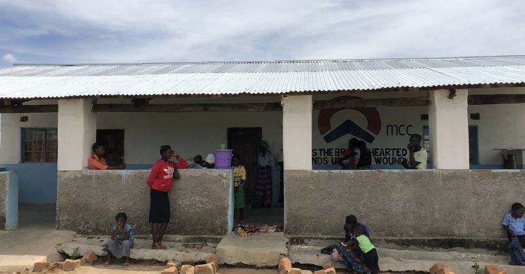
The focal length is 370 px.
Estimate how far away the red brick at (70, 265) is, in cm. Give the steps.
Edges: (61, 265), (78, 265)
Physical size ~ 21.7 cm
Apparent size = 78 - 61 = 17 px
Depth = focal length * physical size / apparent size = 370 * 21.7 / 17 = 472.3 cm
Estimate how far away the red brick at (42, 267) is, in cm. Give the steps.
Edges: (33, 267), (49, 266)
Physical size ~ 21.4 cm
Apparent size = sqrt((49 - 33)**2 + (267 - 266)**2) = 16 px
Depth = focal length * physical size / apparent size = 370 * 21.4 / 16 = 494.9 cm
